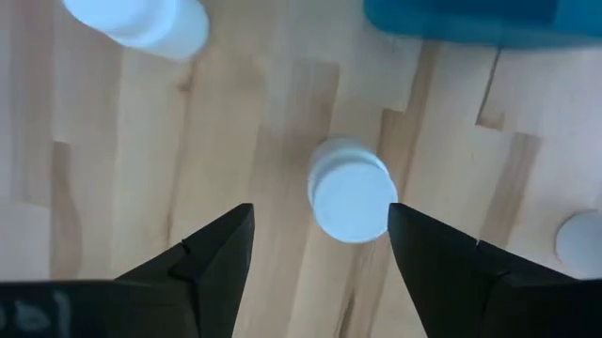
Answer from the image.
Going 0.84 centimeters along the direction the fingers point: short of the bottle at (350, 192) still? Return a boolean. Answer: True
pointing at the bottle at (350, 192): required horizontal and vertical move
Use cm. Answer: Right 1.0 centimeters and up 0.2 centimeters.
